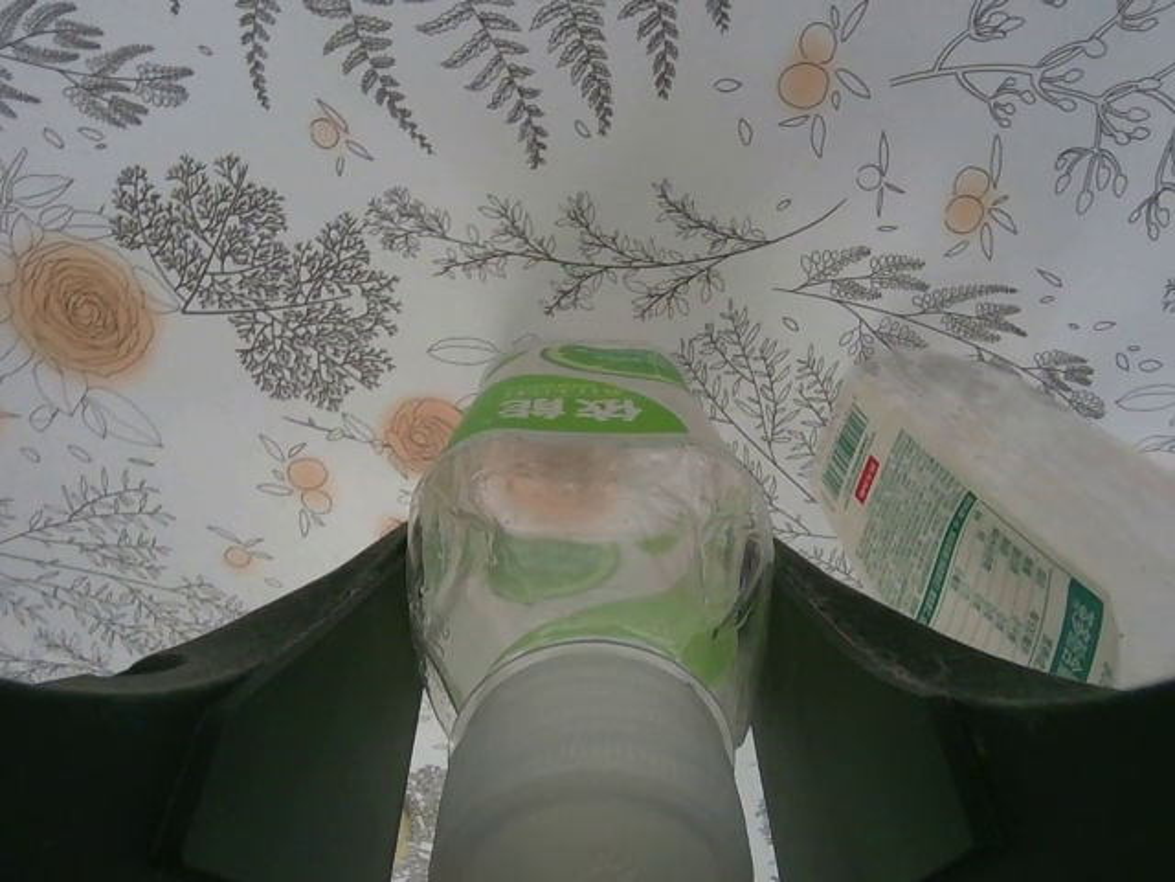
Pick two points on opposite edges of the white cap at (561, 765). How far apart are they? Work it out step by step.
Actual size ≈ 3.5 cm
Edge pixels: (450, 765), (731, 765)
Apparent size = 731 - 450 = 281 px
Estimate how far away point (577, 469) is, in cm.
12.3
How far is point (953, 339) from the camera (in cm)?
21.3
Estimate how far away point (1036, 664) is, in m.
0.126
